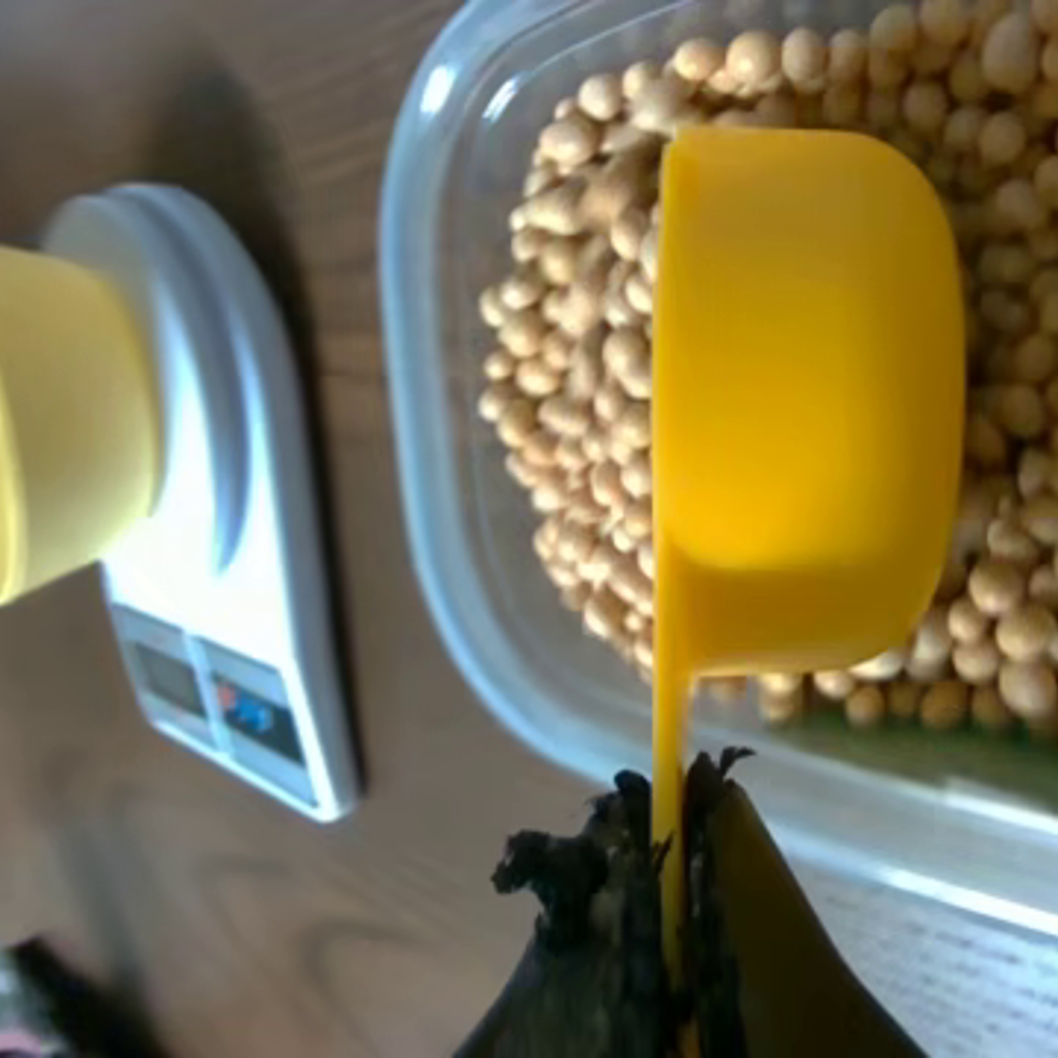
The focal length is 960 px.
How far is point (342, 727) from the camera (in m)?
0.33
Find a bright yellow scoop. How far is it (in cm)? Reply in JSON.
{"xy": [812, 304], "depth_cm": 9.9}
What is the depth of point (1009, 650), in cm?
12.0
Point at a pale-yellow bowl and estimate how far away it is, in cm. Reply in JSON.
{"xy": [22, 377], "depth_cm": 26.4}
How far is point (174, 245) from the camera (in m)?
0.29
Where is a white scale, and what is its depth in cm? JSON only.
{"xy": [213, 571], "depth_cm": 32.1}
